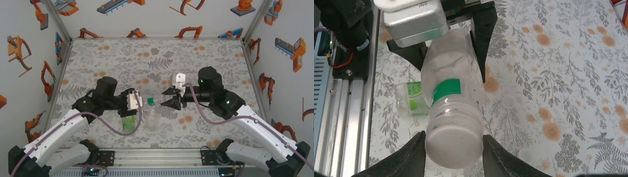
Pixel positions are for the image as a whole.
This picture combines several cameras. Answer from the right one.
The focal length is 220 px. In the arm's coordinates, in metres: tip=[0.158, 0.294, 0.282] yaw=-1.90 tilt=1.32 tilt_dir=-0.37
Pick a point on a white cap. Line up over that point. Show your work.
White cap: pixel (451, 141)
Where the gripper would land: (454, 139)
Error right in the picture: about -0.004 m
Error up in the picture: about -0.004 m
Picture right, in the arm's axes = (cos(yaw), sin(yaw)) = (cos(-1.90), sin(-1.90)) = (-0.323, -0.946)
Picture up, in the arm's axes = (-sin(yaw), cos(yaw)) = (0.946, -0.323)
Move = error right * picture right + error up * picture up = -0.004 * (-0.323, -0.946) + (-0.004) * (0.946, -0.323) = (-0.002, 0.005) m
Goal = tip + move = (0.158, 0.294) + (-0.002, 0.005) = (0.156, 0.299) m
Length of the move = sqrt((-0.002)^2 + 0.005^2) = 0.005 m
Already lined up (within 0.02 m)? 0.005 < 0.02, so yes
